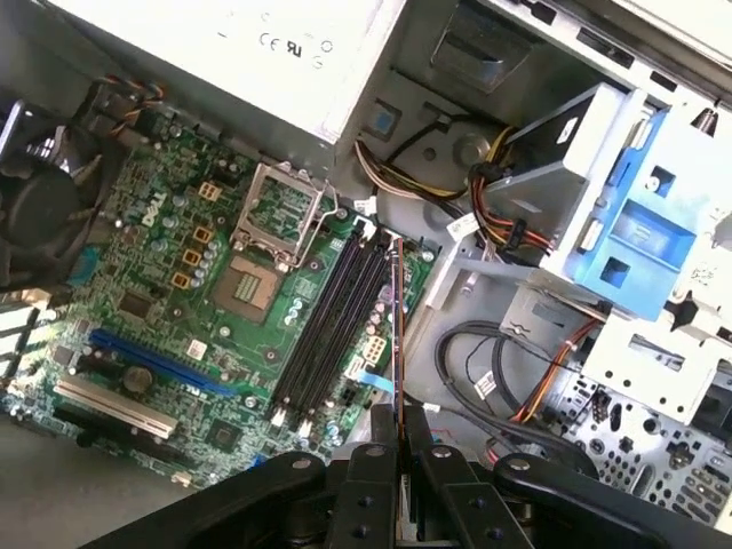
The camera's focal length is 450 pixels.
Which object has the greater depth, the motherboard at <149, 292> or the power supply at <229, 57>? Tell me briefly.
Looks like the motherboard.
The spot at pixel <248, 307> vs the spot at pixel <313, 68>: is the first one nearer the camera? Yes or no?
No
Depth of the spot at pixel <539, 427> from the viewer? Tell me briefly.
34.0 centimetres from the camera.
Need depth of the spot at pixel <477, 174> from the camera. Tell me briefly.
The camera is 29.1 centimetres from the spot at pixel <477, 174>.
Depth estimate for the spot at pixel <543, 323>, please. Tell me briefly.
Maybe 30.9 centimetres.
